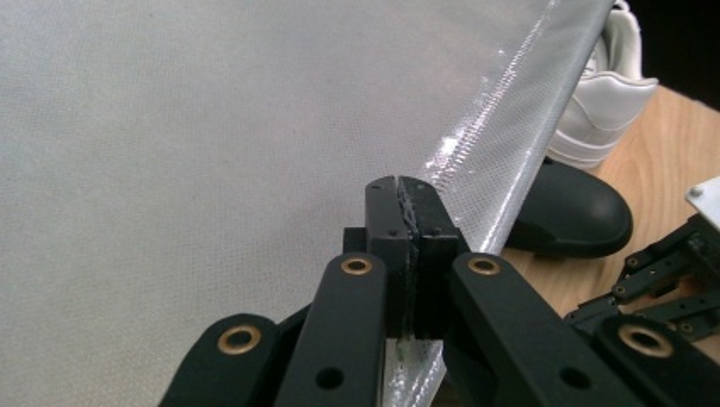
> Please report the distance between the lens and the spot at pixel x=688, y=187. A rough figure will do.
That's 38 cm.
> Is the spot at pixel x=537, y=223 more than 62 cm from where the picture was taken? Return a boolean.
False
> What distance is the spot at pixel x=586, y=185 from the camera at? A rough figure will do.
It's roughly 31 cm from the lens.
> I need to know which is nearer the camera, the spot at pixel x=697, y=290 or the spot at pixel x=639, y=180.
The spot at pixel x=697, y=290 is the nearer one.
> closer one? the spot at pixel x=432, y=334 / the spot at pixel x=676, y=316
the spot at pixel x=432, y=334
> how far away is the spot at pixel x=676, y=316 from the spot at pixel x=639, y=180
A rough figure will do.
Roughly 20 cm.
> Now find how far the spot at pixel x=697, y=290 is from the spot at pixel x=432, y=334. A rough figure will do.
Roughly 26 cm.
